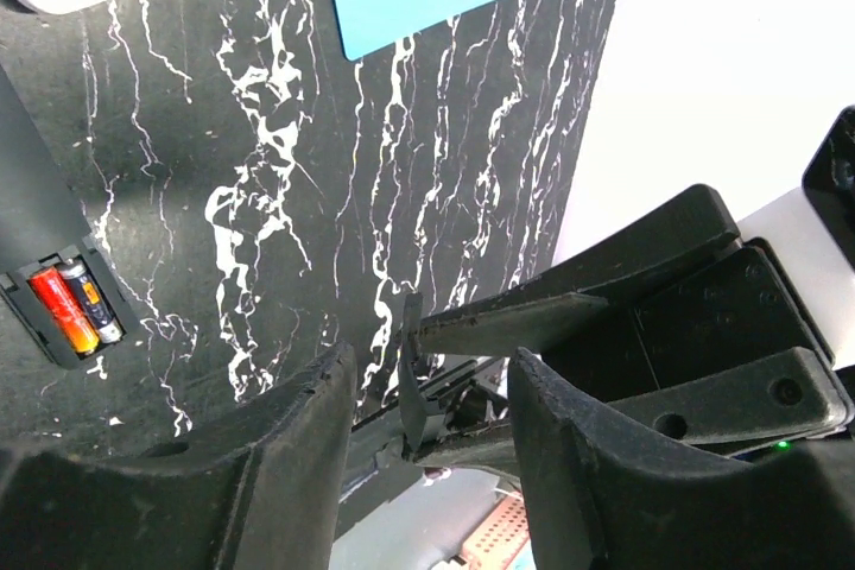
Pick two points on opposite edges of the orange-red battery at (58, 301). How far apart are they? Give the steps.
Actual size ≈ 4.2 cm
Opposite edges: (40, 272), (91, 353)
Size in pixels = sqrt((91 - 40)^2 + (353 - 272)^2) = 96 px
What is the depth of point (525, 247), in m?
0.64
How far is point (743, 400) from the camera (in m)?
0.15
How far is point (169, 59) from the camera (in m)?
0.23
